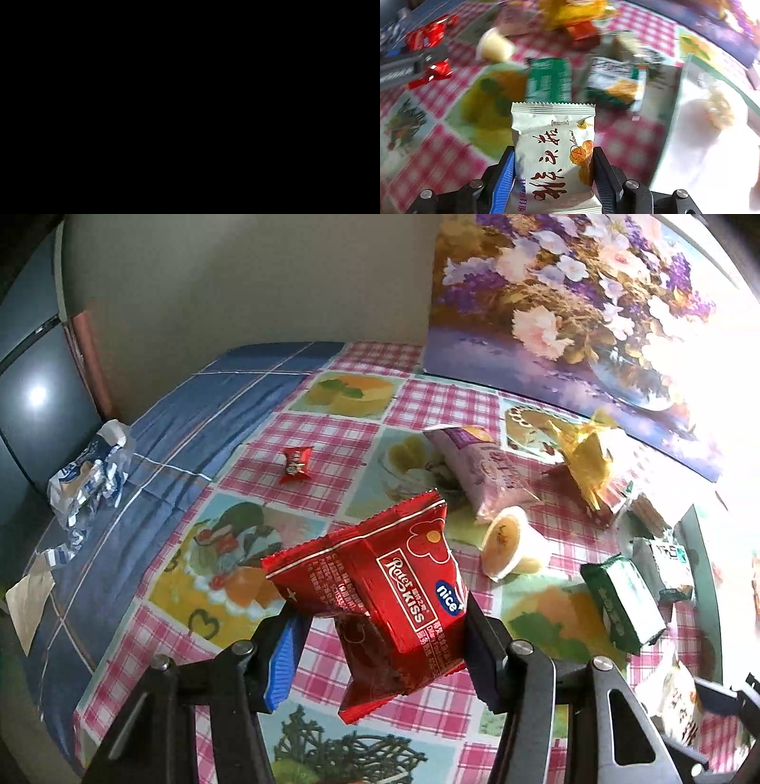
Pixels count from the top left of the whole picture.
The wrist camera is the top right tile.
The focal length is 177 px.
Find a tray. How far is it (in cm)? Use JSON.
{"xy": [701, 131], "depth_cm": 16.0}
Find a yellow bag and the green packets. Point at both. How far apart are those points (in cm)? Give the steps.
Yellow bag: at (574, 6), depth ≈ 20.4 cm
Green packets: at (548, 80), depth ≈ 18.4 cm
Gap in the image plane ≈ 10.6 cm
Depth gap = 20.4 - 18.4 = 2.0 cm
Distance = sqrt(gap in the image plane^2 + depth gap^2) = sqrt(10.6^2 + 2.0^2) = 10.8 cm
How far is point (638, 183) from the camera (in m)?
0.071
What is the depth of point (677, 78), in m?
0.206
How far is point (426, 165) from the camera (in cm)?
16.4
